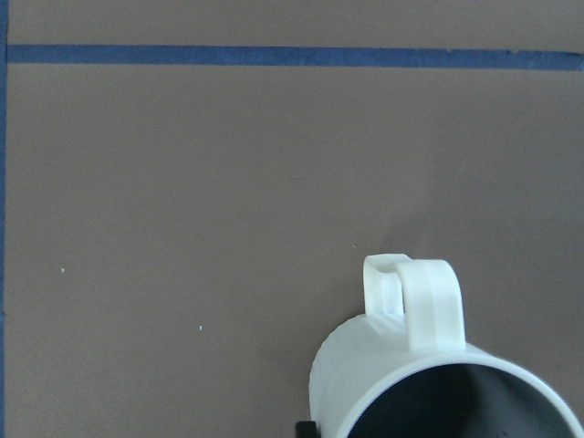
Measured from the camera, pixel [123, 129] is 22.2 centimeters away.
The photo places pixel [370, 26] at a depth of 21.7 centimeters.
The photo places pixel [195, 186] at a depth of 22.2 centimeters.
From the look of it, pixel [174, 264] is 22.3 centimeters from the camera.
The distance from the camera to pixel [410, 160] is 21.9 centimeters.
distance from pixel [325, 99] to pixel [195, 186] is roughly 8.1 centimeters
